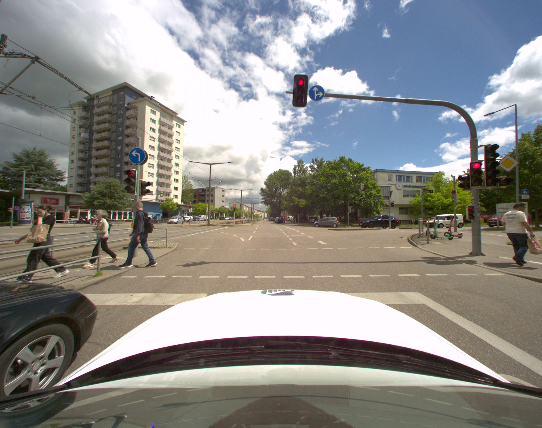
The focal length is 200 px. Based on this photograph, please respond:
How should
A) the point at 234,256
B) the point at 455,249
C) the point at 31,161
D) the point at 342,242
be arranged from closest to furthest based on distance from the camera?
the point at 234,256, the point at 455,249, the point at 342,242, the point at 31,161

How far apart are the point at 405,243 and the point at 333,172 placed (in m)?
26.1

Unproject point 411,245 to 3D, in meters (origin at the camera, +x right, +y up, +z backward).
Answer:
(6.53, -1.52, -9.68)

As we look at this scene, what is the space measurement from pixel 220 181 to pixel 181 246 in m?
22.6

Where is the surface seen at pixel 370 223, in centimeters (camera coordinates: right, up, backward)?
(1128, -120, -2401)

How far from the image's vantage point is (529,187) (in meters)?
16.7

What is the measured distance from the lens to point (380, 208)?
3338cm

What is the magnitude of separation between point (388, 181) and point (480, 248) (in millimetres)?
35391

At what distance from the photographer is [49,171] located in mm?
54401

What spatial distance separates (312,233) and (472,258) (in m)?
11.5

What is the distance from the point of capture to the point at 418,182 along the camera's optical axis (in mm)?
40677

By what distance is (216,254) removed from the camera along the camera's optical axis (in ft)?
25.6

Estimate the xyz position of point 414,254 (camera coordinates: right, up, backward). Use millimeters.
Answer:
(5105, -1492, -7435)

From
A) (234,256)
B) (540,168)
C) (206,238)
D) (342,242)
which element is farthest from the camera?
(540,168)

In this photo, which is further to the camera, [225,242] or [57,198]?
[57,198]

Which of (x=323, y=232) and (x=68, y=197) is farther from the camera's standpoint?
(x=68, y=197)

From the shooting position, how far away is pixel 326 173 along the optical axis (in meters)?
35.3

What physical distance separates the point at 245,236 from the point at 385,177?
35648 mm

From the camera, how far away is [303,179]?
47.4m

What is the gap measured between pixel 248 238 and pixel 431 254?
968cm

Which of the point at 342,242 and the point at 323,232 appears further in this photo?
the point at 323,232

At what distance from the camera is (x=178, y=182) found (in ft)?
233

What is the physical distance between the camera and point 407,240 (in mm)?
11208
